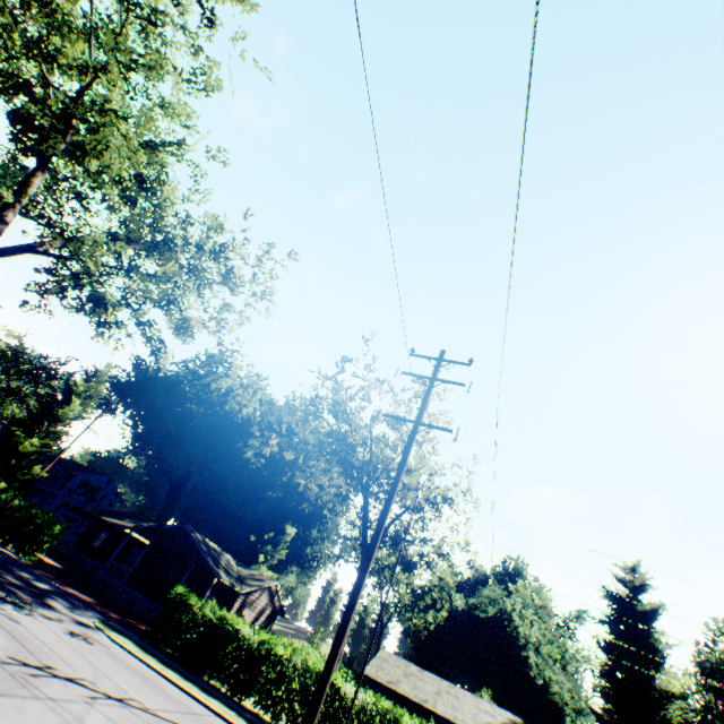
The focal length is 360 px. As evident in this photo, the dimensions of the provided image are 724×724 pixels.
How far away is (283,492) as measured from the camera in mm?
59125

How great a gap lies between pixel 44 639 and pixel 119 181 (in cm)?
1814

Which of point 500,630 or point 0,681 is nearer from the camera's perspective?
point 0,681

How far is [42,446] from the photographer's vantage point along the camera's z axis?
4056cm

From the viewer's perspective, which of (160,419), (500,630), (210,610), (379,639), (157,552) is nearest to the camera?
(210,610)

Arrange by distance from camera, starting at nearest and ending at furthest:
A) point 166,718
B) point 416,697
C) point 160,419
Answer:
point 166,718, point 416,697, point 160,419

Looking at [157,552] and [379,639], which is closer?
[157,552]

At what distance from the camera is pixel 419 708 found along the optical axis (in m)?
27.4

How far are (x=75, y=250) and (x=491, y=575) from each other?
295ft

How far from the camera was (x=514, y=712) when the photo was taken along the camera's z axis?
169 feet

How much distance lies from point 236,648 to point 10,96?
25570mm

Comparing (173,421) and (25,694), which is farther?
(173,421)

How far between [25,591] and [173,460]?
37.2 meters

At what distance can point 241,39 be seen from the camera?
13375 millimetres

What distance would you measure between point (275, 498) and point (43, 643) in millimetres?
45690

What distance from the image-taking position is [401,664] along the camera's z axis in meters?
32.0

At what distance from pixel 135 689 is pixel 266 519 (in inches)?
1848

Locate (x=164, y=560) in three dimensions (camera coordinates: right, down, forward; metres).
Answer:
(-19.22, 19.33, 35.25)

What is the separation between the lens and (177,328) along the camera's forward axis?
17.6 meters

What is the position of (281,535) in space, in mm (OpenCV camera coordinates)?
(-12464, 26758, 55781)

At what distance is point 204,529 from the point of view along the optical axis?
63.3 metres

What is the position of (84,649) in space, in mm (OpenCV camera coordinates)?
(-10759, 11153, 14023)

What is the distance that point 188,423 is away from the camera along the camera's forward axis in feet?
183
